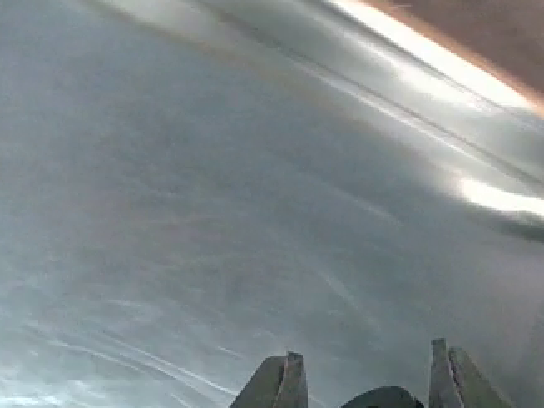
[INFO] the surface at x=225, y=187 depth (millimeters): 156
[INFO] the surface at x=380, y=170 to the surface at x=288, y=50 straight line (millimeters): 38
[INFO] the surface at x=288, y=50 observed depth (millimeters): 154
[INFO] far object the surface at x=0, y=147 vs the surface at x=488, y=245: surface at x=488, y=245
